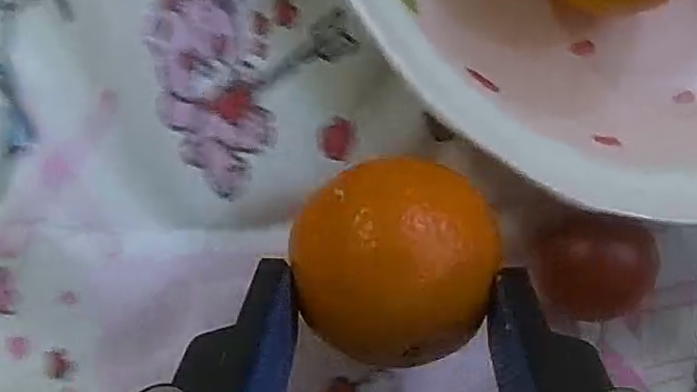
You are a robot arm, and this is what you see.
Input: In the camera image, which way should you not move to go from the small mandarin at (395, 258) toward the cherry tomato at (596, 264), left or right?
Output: left
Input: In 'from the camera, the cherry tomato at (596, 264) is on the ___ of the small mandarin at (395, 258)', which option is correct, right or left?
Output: right
